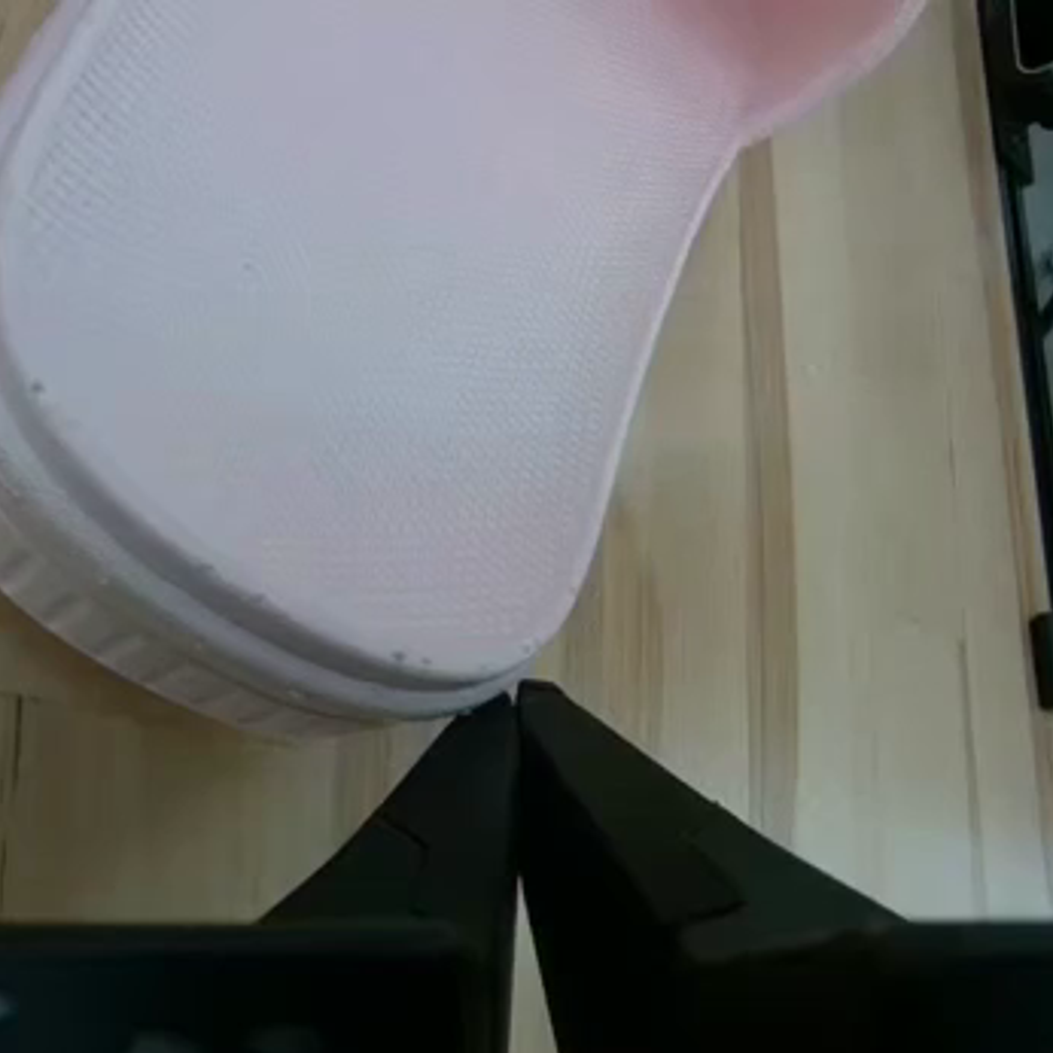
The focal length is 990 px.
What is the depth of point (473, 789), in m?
0.079
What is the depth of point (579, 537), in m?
0.124
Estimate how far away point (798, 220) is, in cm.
23.3
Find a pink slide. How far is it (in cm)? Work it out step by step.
Location: (324, 211)
Opposite edges: (28, 52), (630, 402)
Span in pixels = √((630 - 28)² + (402 - 52)²) = 696 px
True span ≈ 8.1 cm
Distance from the camera = focal length · true span / span in pixels = 990 · 8.1 / 696 = 11.5 cm
